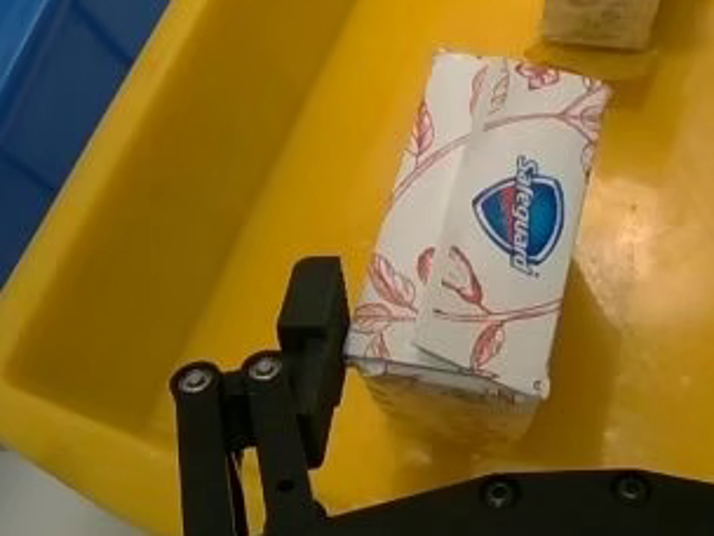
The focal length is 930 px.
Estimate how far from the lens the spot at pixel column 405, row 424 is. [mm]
Somewhere near 250 mm.

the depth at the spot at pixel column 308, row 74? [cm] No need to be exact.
Around 30 cm.

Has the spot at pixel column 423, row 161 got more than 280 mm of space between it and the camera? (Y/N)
N.

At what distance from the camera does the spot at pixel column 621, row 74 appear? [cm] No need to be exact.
Estimated at 27 cm.

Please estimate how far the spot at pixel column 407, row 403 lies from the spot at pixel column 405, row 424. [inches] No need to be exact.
I get 2 in.

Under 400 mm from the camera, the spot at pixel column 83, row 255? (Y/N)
Y.

